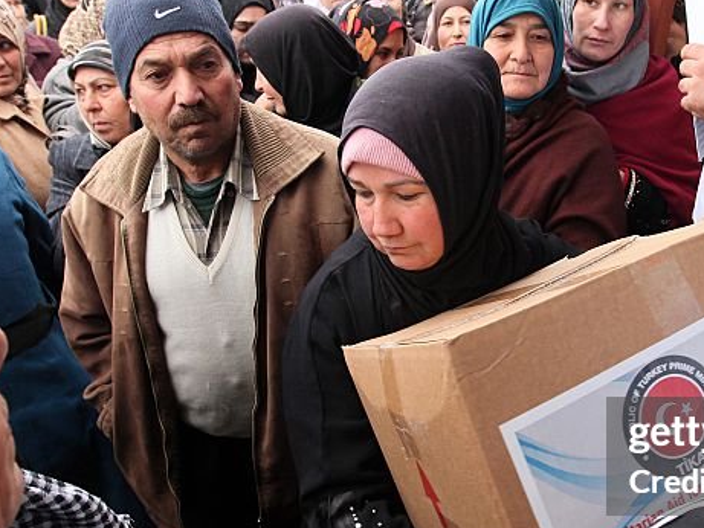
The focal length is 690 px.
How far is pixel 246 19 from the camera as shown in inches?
170

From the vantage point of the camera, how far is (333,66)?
3.37 m

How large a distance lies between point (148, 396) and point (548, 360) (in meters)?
1.57

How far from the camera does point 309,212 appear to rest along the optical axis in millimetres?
2219

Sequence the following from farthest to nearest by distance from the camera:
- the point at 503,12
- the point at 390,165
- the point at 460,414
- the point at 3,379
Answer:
the point at 503,12, the point at 3,379, the point at 390,165, the point at 460,414

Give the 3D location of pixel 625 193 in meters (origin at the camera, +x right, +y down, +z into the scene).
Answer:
(1.13, -0.29, 2.71)

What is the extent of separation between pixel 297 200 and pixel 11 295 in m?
0.82

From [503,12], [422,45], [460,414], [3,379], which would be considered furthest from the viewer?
[422,45]

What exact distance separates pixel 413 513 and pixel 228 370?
101 cm

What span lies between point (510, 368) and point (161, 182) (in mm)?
1556

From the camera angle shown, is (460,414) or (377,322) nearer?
(460,414)

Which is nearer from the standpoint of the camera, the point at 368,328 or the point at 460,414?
the point at 460,414

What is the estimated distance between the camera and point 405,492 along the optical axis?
4.31ft

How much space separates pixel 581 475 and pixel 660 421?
0.17 meters

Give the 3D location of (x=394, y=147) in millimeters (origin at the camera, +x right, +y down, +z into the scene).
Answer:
(106, -261, 1558)

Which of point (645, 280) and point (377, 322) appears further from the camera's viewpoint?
point (377, 322)

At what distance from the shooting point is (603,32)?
9.43 feet

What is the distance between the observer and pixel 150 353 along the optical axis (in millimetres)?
2211

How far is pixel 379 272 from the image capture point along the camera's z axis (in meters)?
1.70

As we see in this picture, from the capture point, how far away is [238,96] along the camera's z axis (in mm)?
2373

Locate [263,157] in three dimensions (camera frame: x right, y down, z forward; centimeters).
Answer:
(-26, -33, 226)

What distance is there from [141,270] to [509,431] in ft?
4.94

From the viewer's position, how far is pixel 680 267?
1.08 m
